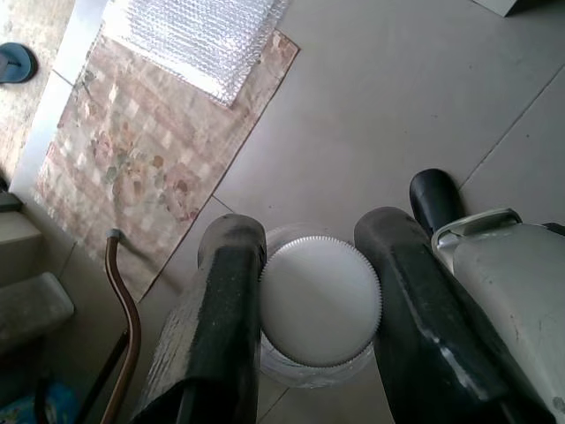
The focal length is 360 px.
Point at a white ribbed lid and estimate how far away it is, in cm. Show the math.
Location: (320, 291)
Edges: (320, 237), (320, 366)
Span in the image = 366 - 237 = 129 px
Physical span ≈ 2.6 cm
Depth = focal length * physical span / span in the image = 360 * 2.6 / 129 = 7.3 cm
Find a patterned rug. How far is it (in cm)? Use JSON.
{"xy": [144, 147], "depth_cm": 74.2}
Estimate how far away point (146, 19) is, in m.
0.677
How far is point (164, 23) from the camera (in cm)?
66.2
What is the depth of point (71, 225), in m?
0.844
